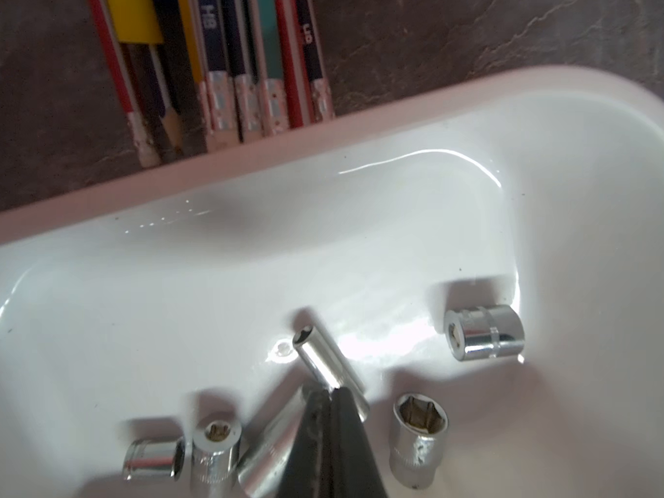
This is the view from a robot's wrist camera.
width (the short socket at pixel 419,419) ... 2.4 cm
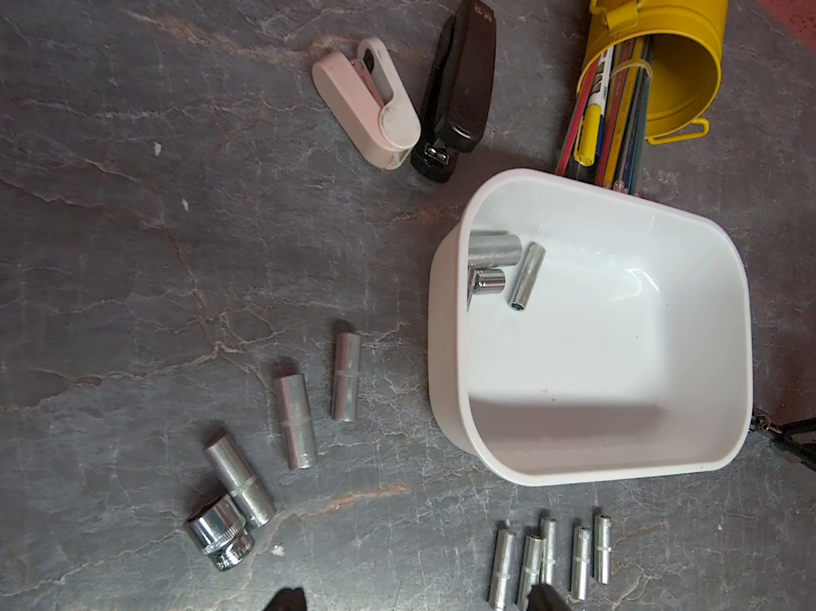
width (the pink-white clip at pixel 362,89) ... 4.3 cm
